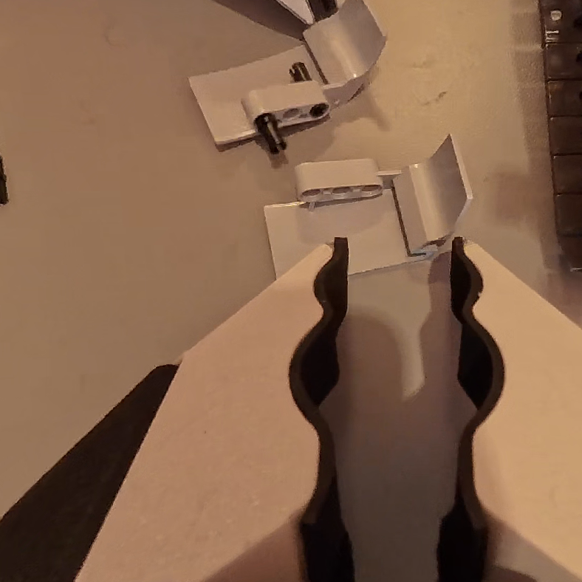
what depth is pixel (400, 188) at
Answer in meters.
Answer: 0.158 meters
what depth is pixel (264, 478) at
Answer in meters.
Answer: 0.076 meters
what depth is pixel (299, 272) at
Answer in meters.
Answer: 0.119 meters
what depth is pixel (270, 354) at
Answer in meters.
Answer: 0.097 meters
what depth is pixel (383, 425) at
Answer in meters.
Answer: 0.148 meters
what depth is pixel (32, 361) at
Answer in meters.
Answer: 0.172 meters
